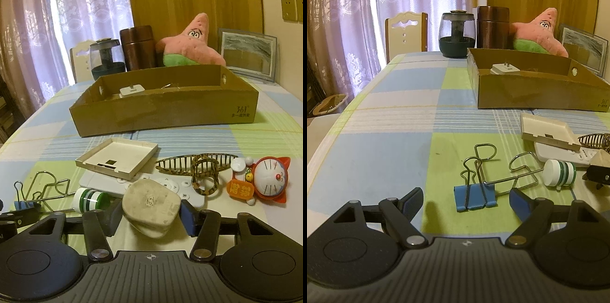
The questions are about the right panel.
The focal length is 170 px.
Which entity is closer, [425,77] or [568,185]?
[568,185]

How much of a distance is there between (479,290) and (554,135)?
9.33 inches

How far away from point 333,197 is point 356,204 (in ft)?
0.44

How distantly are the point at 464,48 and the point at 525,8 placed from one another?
303 mm

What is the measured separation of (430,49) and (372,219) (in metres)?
1.40

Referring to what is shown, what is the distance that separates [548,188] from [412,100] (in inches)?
11.06

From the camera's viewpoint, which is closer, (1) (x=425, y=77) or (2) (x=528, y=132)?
(2) (x=528, y=132)

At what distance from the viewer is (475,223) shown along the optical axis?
0.521ft

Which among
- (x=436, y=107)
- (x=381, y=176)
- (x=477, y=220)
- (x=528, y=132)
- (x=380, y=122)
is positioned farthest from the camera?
(x=436, y=107)

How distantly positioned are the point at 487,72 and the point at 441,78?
4.82 inches

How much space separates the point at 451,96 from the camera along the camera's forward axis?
0.33m

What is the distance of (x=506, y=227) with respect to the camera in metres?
0.15

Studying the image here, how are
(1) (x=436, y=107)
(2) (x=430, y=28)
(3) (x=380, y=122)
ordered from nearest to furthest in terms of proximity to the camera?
(3) (x=380, y=122) → (1) (x=436, y=107) → (2) (x=430, y=28)

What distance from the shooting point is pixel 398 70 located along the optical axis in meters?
0.46

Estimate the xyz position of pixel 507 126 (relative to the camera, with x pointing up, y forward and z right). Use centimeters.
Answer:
(3.9, 26.5, 7.6)

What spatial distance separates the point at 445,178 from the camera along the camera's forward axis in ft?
0.65

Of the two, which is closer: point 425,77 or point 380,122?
point 380,122

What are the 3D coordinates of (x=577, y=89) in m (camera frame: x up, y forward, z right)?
(0.119, 0.265, 0.228)

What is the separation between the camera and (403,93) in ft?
1.14

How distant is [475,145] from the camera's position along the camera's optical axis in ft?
0.77

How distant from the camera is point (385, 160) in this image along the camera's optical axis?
216 millimetres

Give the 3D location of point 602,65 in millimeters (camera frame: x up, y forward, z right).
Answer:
(336, 445, 559)

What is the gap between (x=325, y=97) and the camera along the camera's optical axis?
5.052 ft
